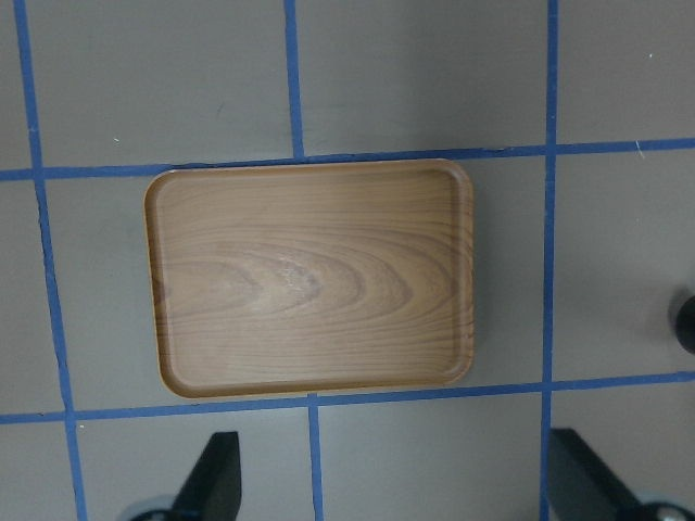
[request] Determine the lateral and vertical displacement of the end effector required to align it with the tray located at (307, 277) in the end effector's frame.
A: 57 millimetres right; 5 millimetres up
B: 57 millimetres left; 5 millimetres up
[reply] B
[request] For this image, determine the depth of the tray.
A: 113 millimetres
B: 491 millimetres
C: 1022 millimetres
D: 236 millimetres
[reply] B
